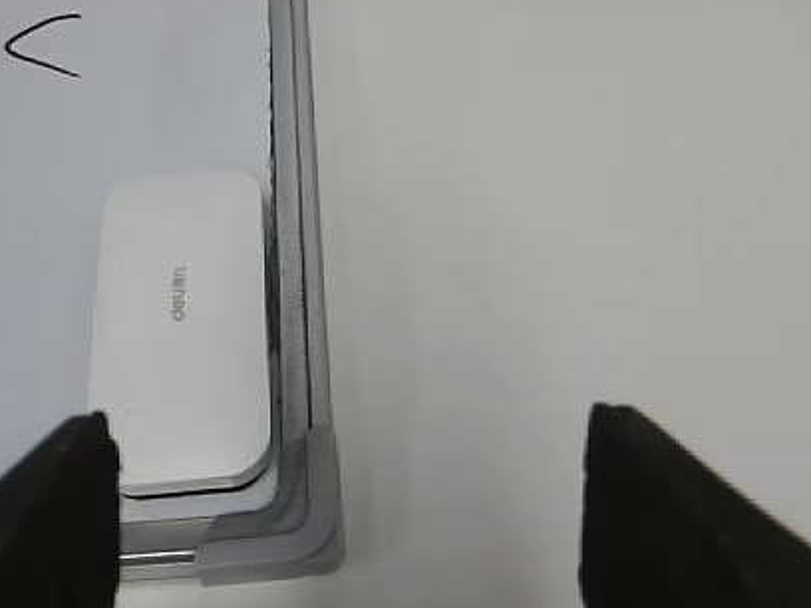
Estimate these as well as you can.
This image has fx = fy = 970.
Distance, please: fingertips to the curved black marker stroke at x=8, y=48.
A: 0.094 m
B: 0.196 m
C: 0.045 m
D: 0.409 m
D
